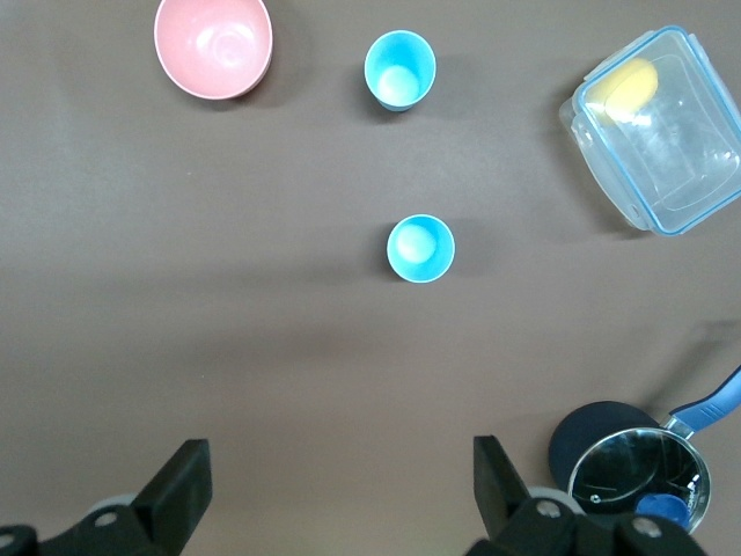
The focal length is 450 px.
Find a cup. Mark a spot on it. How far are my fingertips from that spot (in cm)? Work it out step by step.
Where the fingertips would meet: pixel (343, 443), depth: about 16.4 cm
Cup: pixel (400, 60), depth: about 54.4 cm
Forward = object depth - fingertip depth = 54.4 - 16.4 = 38.0 cm
Right of the fingertips: about 4.3 cm
Down from the fingertips: about -32.7 cm
Total distance = sqrt(forward^2 + right^2 + down^2) = sqrt(38.0^2 + 4.3^2 + (-32.7)^2) = 50.3 cm
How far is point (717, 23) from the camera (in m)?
0.552
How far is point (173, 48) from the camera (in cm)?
53.4
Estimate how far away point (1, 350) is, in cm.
62.9
